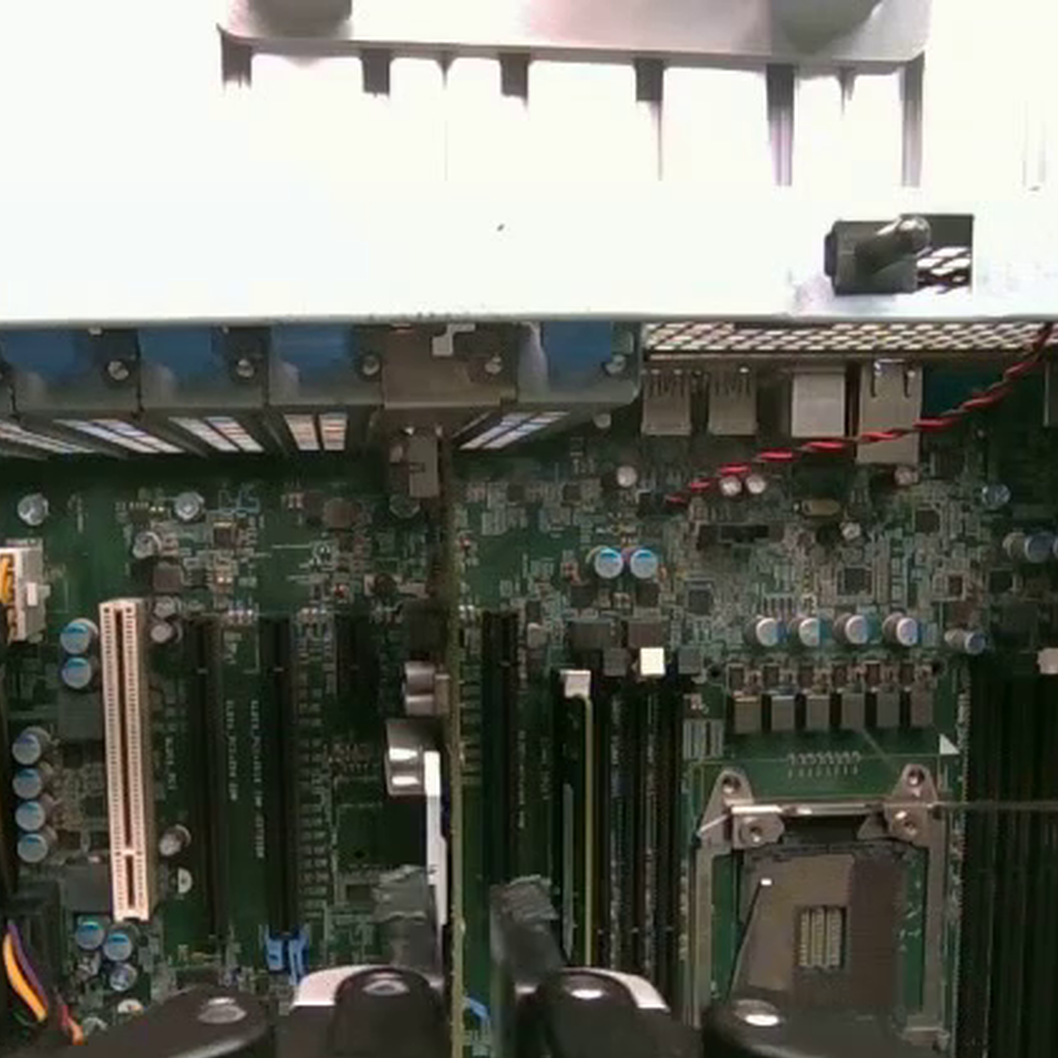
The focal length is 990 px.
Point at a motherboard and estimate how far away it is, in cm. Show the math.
Pixel: (327, 689)
Edge pixels: (19, 844), (970, 749)
Span in pixels = sqrt((970 - 19)**2 + (844 - 749)**2) = 956 px
True span ~ 27.4 cm
Depth = focal length * true span / span in pixels = 990 * 27.4 / 956 = 28.4 cm
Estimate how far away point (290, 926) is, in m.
0.28
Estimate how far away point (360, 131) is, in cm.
28.1
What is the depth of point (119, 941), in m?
0.27
